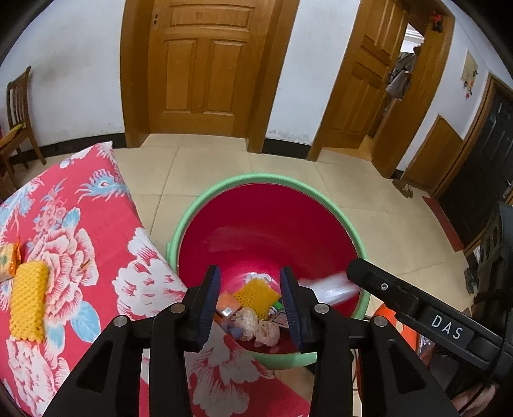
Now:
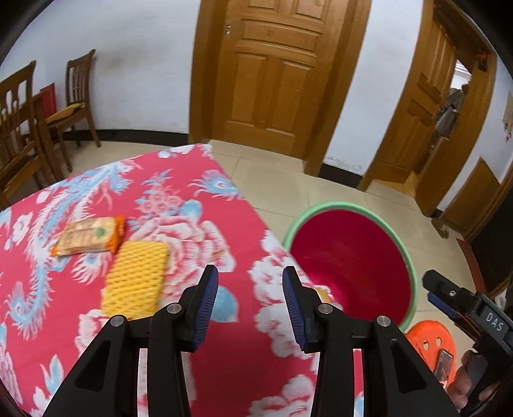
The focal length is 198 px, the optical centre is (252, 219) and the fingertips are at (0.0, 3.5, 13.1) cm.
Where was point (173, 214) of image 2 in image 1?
[57, 227]
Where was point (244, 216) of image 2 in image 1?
[117, 215]
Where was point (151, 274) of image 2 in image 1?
[31, 295]
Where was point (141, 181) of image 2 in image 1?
[41, 198]
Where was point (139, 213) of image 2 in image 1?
[34, 232]
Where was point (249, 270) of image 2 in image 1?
[113, 281]
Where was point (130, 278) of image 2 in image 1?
[20, 301]
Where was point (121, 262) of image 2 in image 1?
[15, 286]
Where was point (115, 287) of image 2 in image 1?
[15, 311]
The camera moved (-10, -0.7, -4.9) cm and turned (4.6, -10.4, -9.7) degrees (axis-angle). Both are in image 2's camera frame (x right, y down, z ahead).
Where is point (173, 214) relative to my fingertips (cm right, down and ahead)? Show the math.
In image 1: (57, 227)
Lens distortion: too large to triangulate
Depth by eye: about 23.5 cm
Right of the camera: about -9.9 cm
Down from the camera: about -0.7 cm
Offset = (right, down, depth) - fingertips = (-9.9, -0.7, 23.5) - (0.0, 3.5, 13.1) = (-9.9, -4.2, 10.4) cm
Between the fingers? no
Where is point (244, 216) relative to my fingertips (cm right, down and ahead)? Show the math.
In image 1: (117, 215)
Lens distortion: too large to triangulate
Depth by eye: about 25.2 cm
Right of the camera = (x - centre x) * depth / focal length = (244 - 252) * 25.2 / 198 = -1.0 cm
Down from the camera = (y - centre y) * depth / focal length = (216 - 219) * 25.2 / 198 = -0.4 cm
Offset = (right, down, depth) - fingertips = (-1.0, -0.4, 25.2) - (0.0, 3.5, 13.1) = (-1.0, -3.9, 12.1) cm
Between the fingers? no
